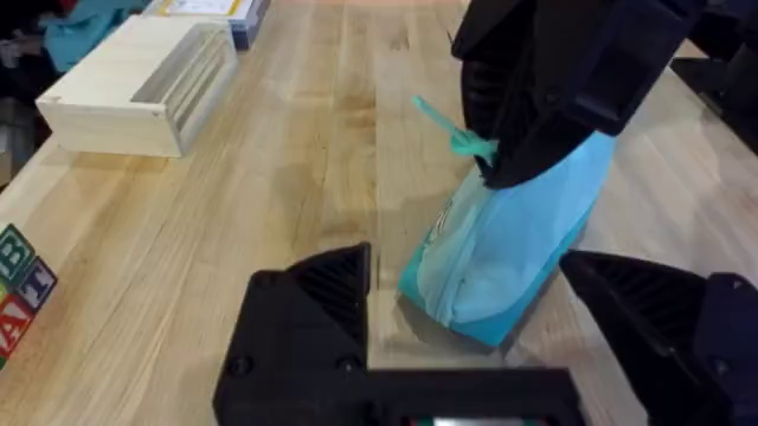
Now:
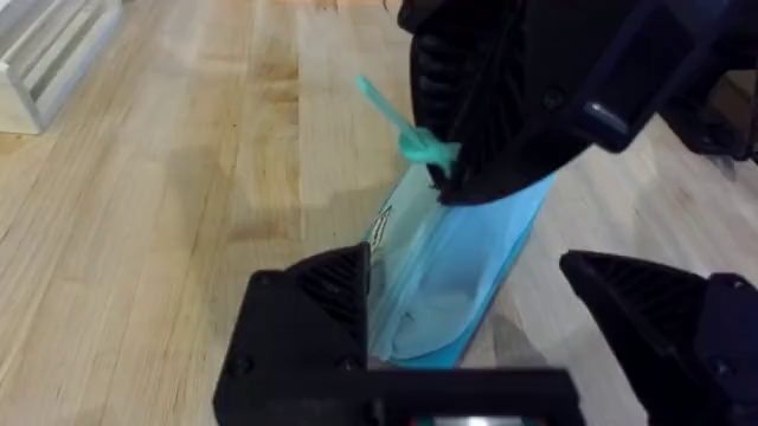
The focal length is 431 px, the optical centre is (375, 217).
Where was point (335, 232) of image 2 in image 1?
[406, 230]
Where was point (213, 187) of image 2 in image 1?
[308, 195]
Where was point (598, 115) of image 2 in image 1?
[587, 104]
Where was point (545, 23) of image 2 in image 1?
[544, 48]
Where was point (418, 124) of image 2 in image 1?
[468, 129]
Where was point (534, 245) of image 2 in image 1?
[588, 243]
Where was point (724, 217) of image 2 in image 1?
out of view
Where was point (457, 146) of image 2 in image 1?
[496, 141]
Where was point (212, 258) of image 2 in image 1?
[308, 249]
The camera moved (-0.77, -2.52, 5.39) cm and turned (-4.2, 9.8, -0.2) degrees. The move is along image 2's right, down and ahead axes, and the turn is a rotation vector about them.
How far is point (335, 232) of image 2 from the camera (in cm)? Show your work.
Match in image 1: (406, 230)
Lens distortion: small
Corrected for the turn = (406, 230) rotated by (4.2, -9.8, 0.2) degrees = (332, 198)
Parallax in y = 198 - 232 = -34 px
Pixels from centre = 198 - 217 = -19 px
Depth = (focal length * move down - pixels from centre * move ahead) / parallax = (431 * (-2.52) - (-19) * 5.39) / (-34) = (-1086.12 - (-102.41)) / (-34) = -983.71 / (-34) = 28.9 cm
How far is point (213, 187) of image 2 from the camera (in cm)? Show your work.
Match in image 1: (308, 195)
Lens distortion: small
Corrected for the turn = (308, 195) rotated by (4.2, -9.8, 0.2) degrees = (229, 161)
Parallax in y = 161 - 187 = -26 px
Pixels from centre = 161 - 217 = -56 px
Depth = (focal length * move down - pixels from centre * move ahead) / parallax = (431 * (-2.52) - (-56) * 5.39) / (-26) = (-1086.12 - (-301.84)) / (-26) = -784.28 / (-26) = 30.2 cm
